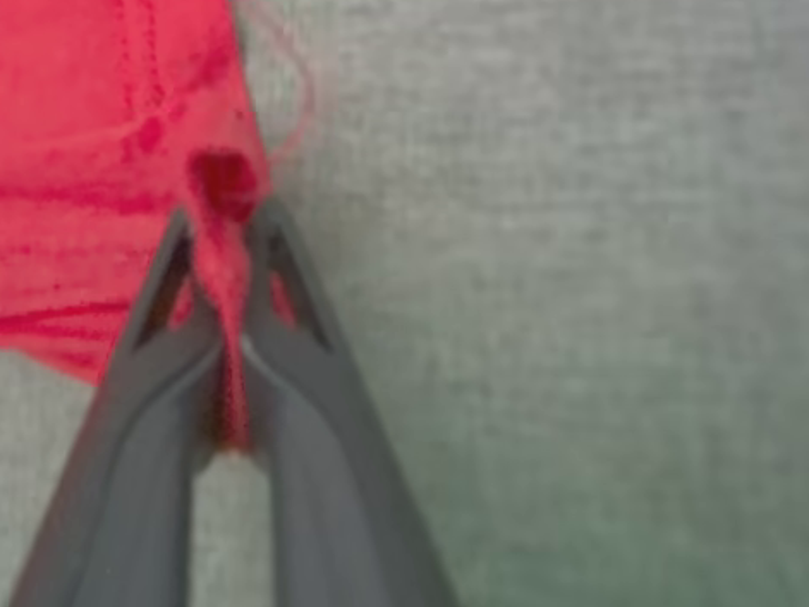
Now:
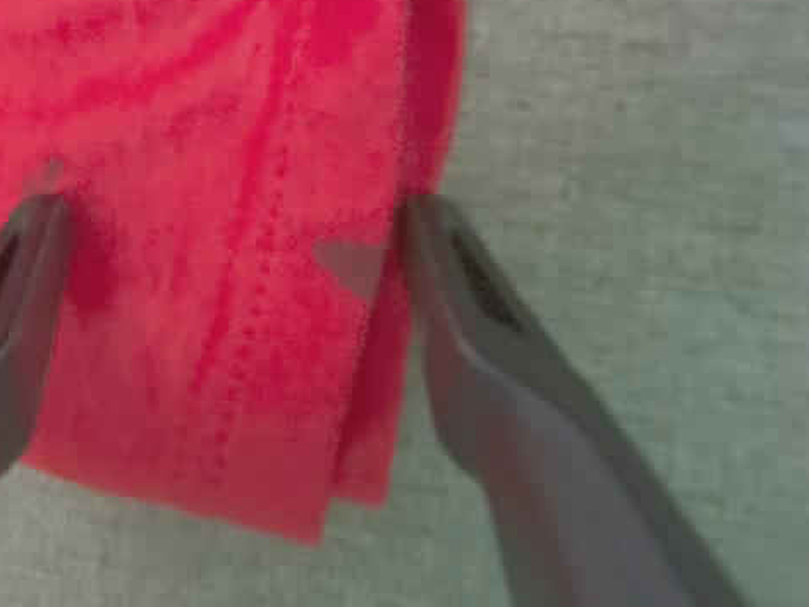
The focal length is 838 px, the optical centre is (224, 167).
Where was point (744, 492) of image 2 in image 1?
[511, 381]
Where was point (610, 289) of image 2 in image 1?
[360, 208]
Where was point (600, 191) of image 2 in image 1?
[340, 128]
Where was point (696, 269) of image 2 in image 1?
[429, 179]
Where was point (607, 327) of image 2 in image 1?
[362, 241]
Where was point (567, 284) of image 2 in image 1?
[324, 209]
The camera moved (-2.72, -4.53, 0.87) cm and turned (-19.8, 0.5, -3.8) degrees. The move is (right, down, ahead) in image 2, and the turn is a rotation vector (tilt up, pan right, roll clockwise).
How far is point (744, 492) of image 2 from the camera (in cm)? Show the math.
In image 1: (511, 381)
Lens distortion: too large to triangulate
Estimated depth ≈ 9.5 cm
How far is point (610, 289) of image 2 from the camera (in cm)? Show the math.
In image 1: (360, 208)
Lens distortion: small
Without the rotation = (360, 208) rotated by (19.8, -0.5, 3.8) degrees = (365, -79)
Disparity in y = -79 - 289 = -368 px
Pixels from centre = -79 - 167 = -246 px
Depth = (focal length * move down - pixels from centre * move ahead) / disparity = (838 * (-4.53) - (-246) * 0.87) / (-368) = (-3796.14 - (-214.02)) / (-368) = -3582.12 / (-368) = 9.7 cm
